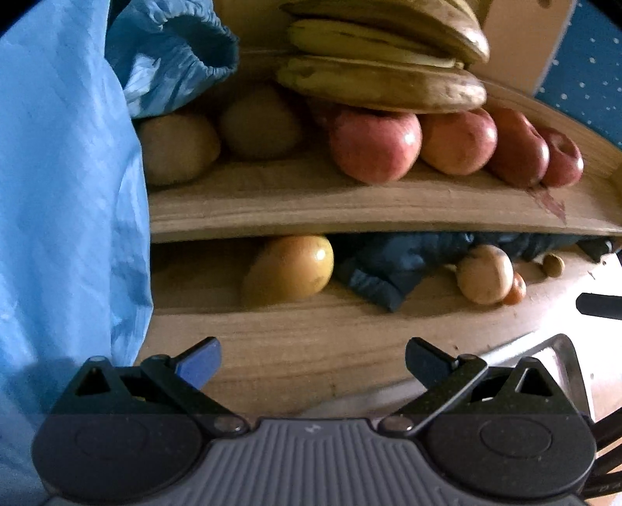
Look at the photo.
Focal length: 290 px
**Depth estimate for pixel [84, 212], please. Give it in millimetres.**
Around 111 millimetres.

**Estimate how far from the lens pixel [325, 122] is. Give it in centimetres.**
20.8 centimetres, roughly.

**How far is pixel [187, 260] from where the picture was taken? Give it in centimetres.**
Estimated at 25.9 centimetres.

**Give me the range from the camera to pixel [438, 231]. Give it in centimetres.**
Roughly 23.2 centimetres from the viewpoint.

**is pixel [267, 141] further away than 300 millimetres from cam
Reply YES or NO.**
NO

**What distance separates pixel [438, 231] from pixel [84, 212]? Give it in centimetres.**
That's roughly 25.6 centimetres.

